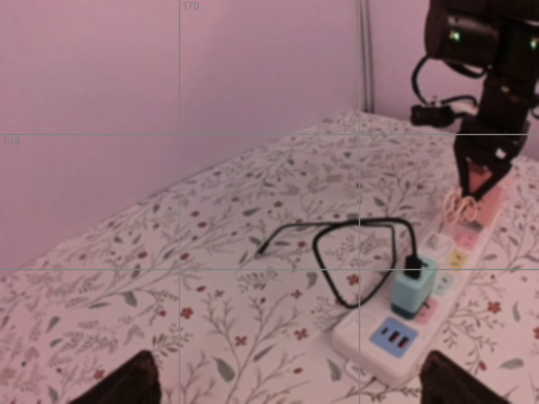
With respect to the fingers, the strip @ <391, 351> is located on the right.
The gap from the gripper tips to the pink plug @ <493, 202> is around 31.6 centimetres.
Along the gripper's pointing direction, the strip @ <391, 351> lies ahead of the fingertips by 10.3 centimetres.
